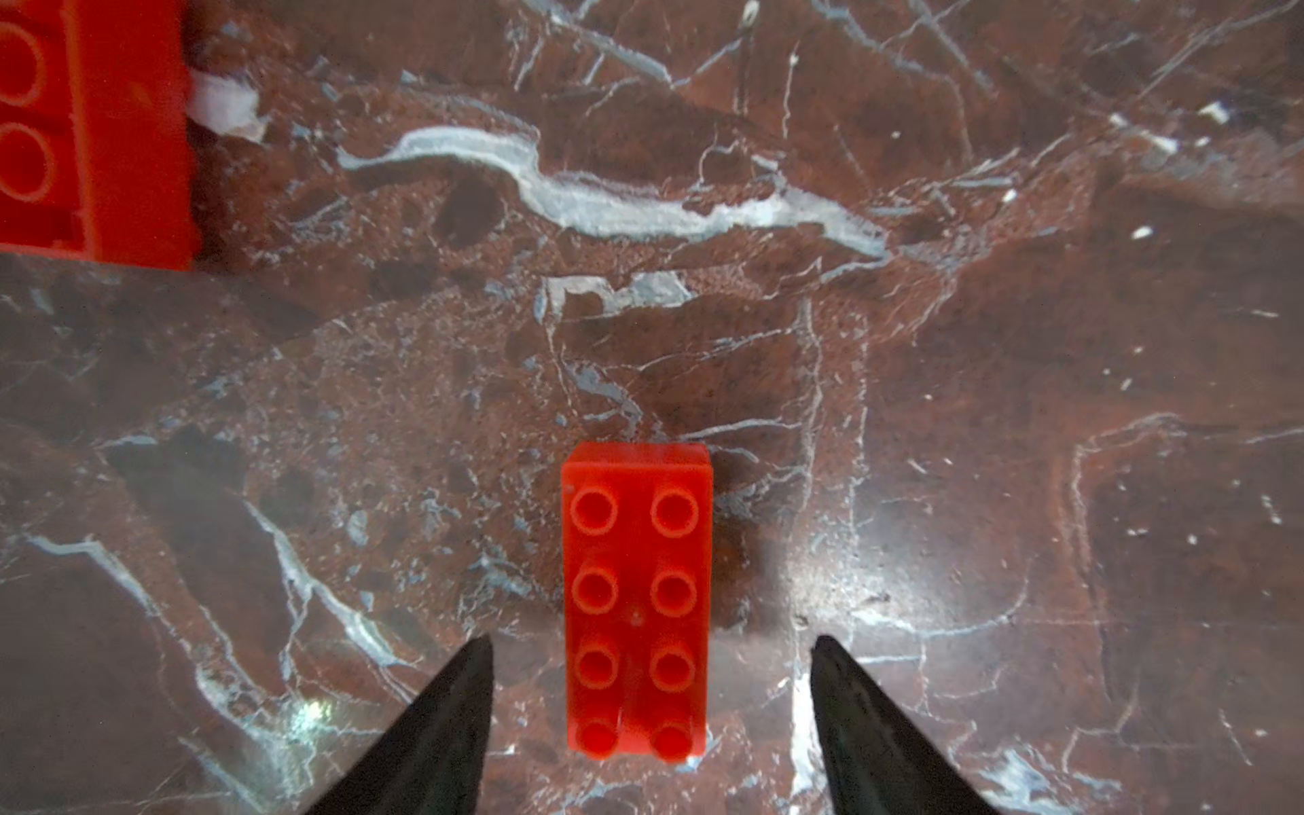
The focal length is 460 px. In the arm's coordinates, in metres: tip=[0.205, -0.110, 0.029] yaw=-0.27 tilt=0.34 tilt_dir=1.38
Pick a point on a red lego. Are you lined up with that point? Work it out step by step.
Red lego: at (636, 600)
Spot straight below the gripper: (646, 657)
Gap right in the image ≈ -0.002 m
Gap up in the image ≈ 0.012 m
Image right, in the arm's axes = (cos(yaw), sin(yaw)) = (cos(-0.27), sin(-0.27)) = (0.964, -0.267)
Image up, in the arm's axes = (-sin(yaw), cos(yaw)) = (0.267, 0.964)
Move = gap right × image right + gap up × image up = -0.002 × (0.964, -0.267) + 0.012 × (0.267, 0.964) = (0.001, 0.012) m
New position = tip + move = (0.205, -0.110) + (0.001, 0.012) = (0.206, -0.098) m
Distance to move = √(0.001² + 0.012²) = 0.012 m
Lined up (within 0.02 m)? 0.012 < 0.02, so yes
